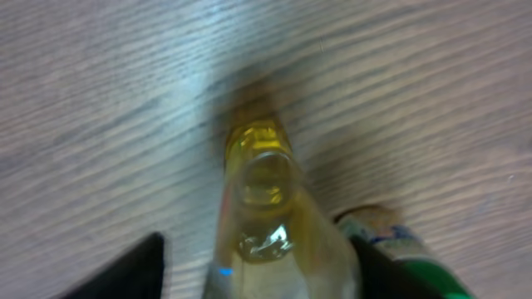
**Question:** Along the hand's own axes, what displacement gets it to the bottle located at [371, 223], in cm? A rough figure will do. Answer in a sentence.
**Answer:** In the gripper's own frame, the offset from the fingertips to the bottle located at [371, 223] is 7 centimetres to the right, 5 centimetres down and 7 centimetres forward.

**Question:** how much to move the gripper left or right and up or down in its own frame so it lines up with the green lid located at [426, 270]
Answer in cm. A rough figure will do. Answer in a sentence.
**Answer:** It's 9 centimetres to the right and 5 centimetres down in the gripper's frame.

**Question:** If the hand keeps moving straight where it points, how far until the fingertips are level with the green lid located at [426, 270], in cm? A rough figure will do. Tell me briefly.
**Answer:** Around 3 centimetres to go.

